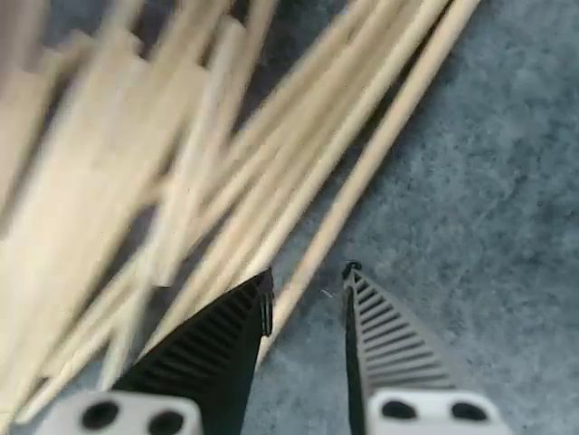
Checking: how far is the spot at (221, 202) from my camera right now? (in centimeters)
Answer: Approximately 13.0 centimeters.
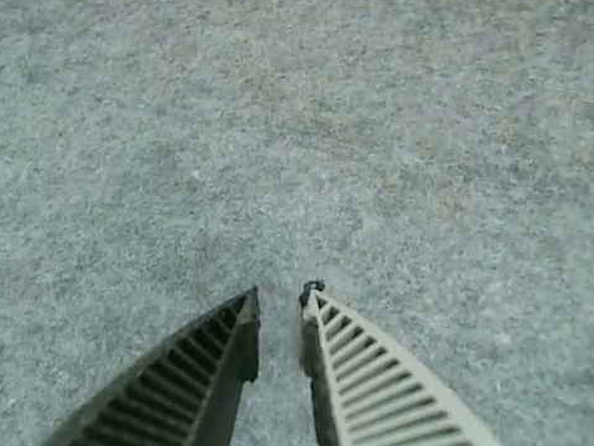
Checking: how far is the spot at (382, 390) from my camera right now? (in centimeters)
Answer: Approximately 9.8 centimeters.
